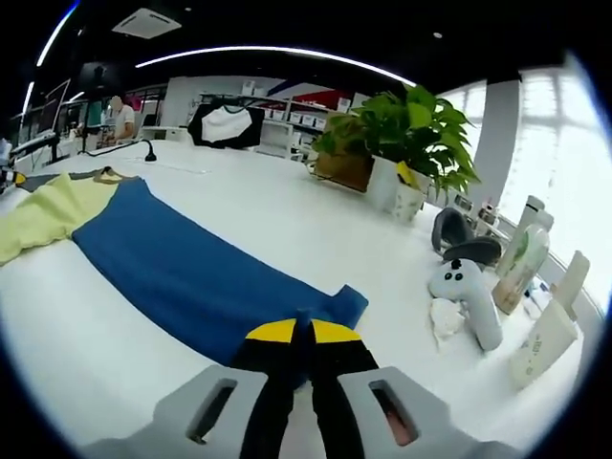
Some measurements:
- Need to know the nearer one: the potted plant at (402, 134) or the blue hem at (335, 307).
- Going with the blue hem.
- Need to know the nearer one: the surface at (198, 90) or the surface at (388, 121).
- Going with the surface at (388, 121).
- Need to know the nearer one: the surface at (378, 352) or the surface at (195, 123).
- Going with the surface at (378, 352).
